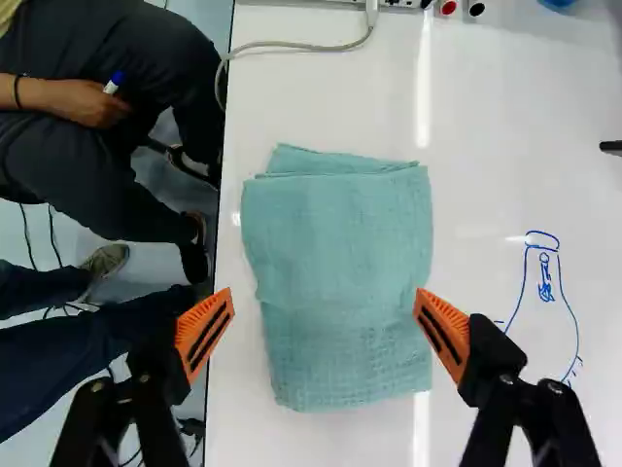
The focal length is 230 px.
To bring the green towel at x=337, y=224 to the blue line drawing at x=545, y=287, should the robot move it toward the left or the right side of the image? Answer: Right
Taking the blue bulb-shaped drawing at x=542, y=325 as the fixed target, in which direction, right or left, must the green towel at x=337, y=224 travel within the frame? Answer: Right
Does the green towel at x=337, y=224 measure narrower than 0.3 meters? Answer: Yes
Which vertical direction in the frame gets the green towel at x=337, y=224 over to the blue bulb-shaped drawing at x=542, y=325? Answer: Down
